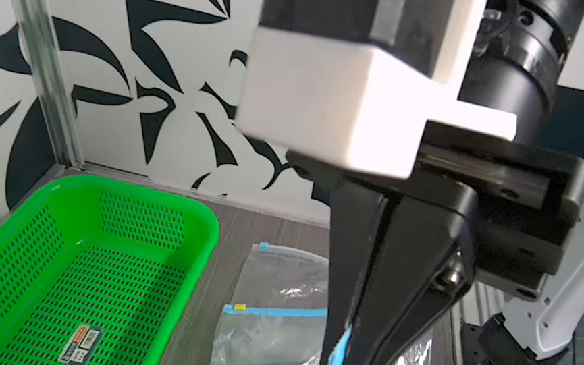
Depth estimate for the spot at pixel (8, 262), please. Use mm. Approximately 572 millimeters.
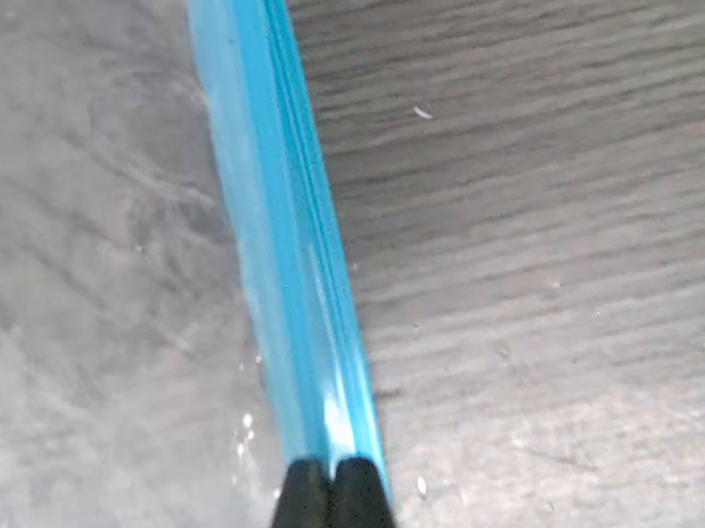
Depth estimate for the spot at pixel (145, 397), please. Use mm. Approximately 123 millimeters.
